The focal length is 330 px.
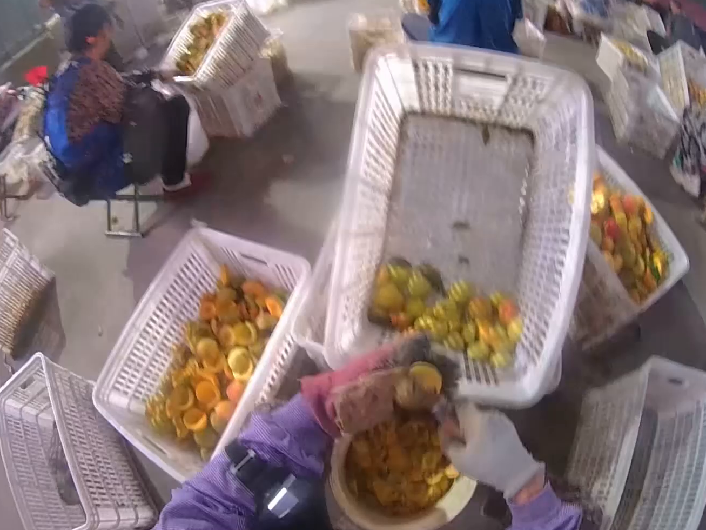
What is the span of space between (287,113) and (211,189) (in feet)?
1.78

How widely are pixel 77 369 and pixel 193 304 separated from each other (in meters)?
0.61

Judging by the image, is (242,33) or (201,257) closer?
(201,257)

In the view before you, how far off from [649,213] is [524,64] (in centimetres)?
68.0

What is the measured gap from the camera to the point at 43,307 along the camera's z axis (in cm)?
100.6

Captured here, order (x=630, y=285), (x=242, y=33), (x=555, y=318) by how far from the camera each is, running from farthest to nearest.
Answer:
(x=242, y=33)
(x=630, y=285)
(x=555, y=318)

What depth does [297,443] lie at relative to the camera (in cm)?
30.4

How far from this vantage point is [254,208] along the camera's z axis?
118.5 cm

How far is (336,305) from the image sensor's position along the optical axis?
0.49 metres

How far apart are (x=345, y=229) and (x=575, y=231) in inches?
13.53

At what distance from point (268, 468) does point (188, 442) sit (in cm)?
51.9

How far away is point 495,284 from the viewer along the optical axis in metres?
0.70

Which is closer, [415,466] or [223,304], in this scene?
[415,466]

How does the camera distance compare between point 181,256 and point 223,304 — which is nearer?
point 181,256

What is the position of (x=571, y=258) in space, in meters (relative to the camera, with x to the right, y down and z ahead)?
(0.319, -0.005, 0.409)

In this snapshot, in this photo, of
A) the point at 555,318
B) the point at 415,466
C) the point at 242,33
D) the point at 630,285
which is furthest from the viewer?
the point at 242,33

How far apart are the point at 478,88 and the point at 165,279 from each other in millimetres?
784

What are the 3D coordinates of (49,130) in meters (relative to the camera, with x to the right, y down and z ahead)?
(-1.021, -0.438, 0.690)

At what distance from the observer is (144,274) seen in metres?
1.01

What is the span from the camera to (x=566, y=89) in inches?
15.08

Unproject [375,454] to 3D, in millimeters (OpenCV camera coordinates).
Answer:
(50, 389, 601)

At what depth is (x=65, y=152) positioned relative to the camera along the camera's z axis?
0.74 meters

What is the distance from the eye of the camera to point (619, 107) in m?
1.21
